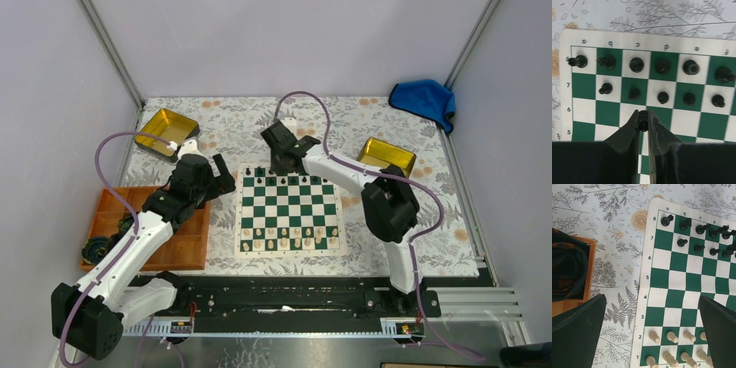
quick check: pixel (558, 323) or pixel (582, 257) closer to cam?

Pixel (558, 323)

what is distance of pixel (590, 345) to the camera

4.6 inches

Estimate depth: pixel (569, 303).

10.7 inches

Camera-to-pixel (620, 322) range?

11.6 inches

